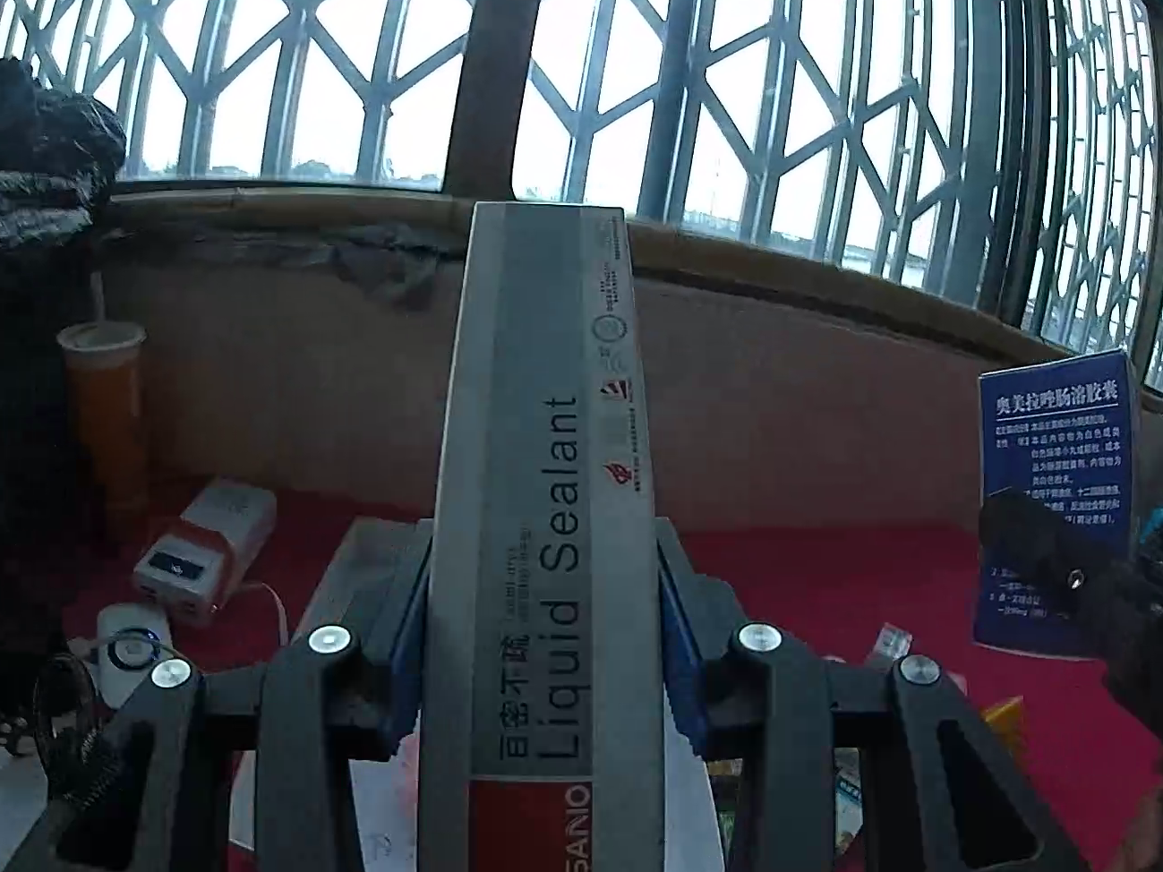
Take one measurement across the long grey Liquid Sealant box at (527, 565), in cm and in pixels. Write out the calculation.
Physical span ≈ 4.1 cm
Endpoints: (429, 565), (657, 566)
Span in pixels = √((657 − 429)² + (566 − 565)²) = 228 px
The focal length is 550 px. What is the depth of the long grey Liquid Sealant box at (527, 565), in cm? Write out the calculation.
Distance = focal length × physical span / span in pixels = 550 × 4.1 / 228 = 9.9 cm
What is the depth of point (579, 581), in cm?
9.3
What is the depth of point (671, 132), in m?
0.611
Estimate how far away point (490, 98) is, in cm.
53.9
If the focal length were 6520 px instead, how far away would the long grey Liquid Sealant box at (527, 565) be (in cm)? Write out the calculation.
Distance = focal length × physical span / span in pixels = 6520 × 4.1 / 228 = 117.2 cm
